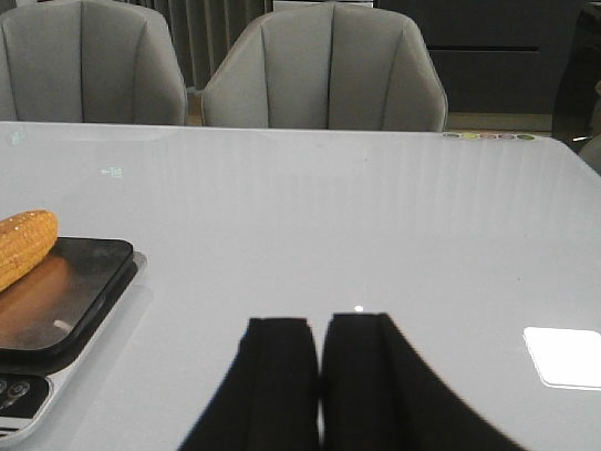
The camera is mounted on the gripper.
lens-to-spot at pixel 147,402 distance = 35.2 centimetres.
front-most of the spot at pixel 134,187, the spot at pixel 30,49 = The spot at pixel 134,187.
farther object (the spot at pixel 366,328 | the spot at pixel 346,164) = The spot at pixel 346,164.
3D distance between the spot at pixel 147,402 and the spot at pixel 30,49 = 104.0 centimetres.
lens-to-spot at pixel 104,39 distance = 114.8 centimetres.
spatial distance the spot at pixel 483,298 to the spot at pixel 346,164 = 33.0 centimetres.
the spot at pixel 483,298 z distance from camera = 45.9 centimetres.
